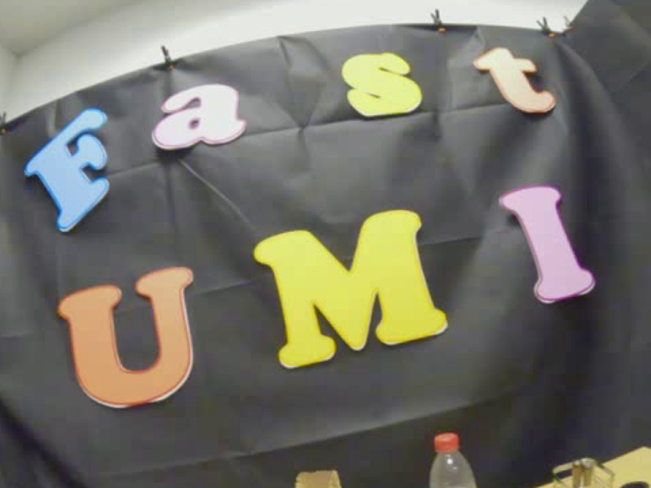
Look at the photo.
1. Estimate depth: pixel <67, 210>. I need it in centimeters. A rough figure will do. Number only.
93
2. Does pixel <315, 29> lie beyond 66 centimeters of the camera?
Yes
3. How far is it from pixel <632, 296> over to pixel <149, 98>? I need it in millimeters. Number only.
1351
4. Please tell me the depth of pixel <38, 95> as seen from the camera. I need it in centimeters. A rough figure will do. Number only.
117
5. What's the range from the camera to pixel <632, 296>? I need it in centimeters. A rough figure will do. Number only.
87
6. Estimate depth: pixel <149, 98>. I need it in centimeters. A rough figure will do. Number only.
106
